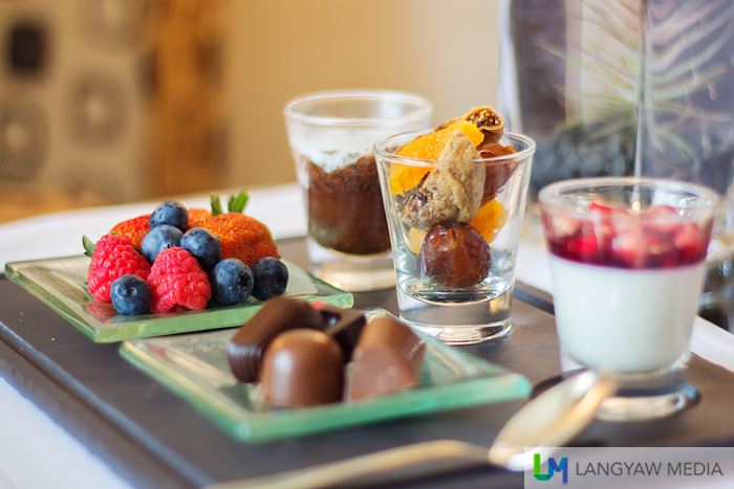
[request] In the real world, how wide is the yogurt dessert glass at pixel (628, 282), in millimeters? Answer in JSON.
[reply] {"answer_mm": 42}
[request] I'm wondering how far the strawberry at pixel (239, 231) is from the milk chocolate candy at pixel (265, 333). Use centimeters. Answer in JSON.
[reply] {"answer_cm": 9.9}
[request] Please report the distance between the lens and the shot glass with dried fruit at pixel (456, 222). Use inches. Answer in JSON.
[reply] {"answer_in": 17.4}
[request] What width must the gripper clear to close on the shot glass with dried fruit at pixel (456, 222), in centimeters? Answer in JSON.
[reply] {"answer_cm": 4.3}
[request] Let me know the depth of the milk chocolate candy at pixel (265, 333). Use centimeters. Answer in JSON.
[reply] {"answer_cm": 39.7}
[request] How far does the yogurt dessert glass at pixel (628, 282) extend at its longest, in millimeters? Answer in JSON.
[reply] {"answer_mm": 69}
